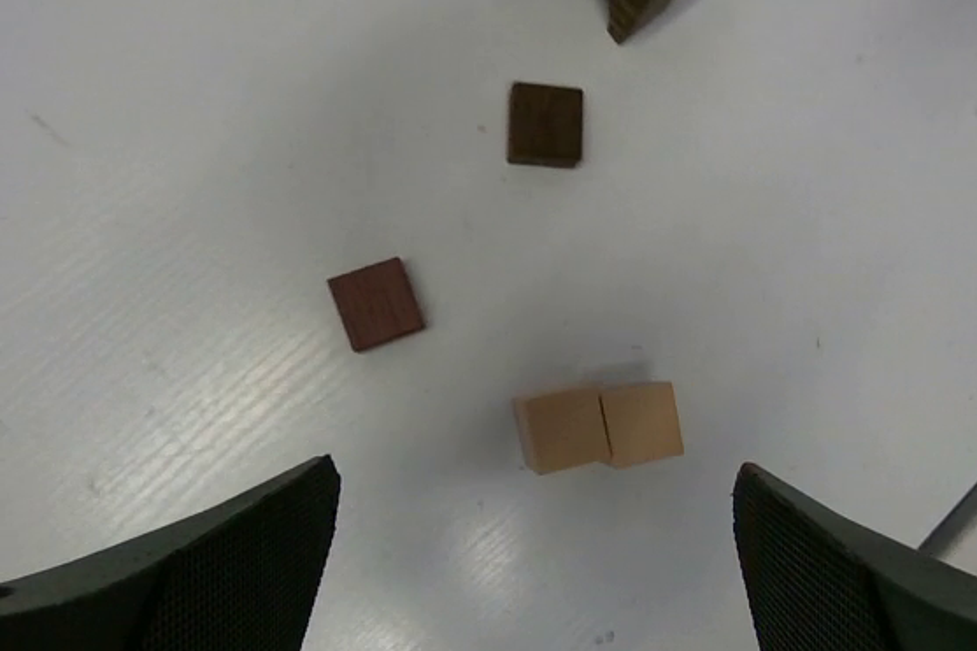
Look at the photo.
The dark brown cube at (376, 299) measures 2.8 centimetres across.
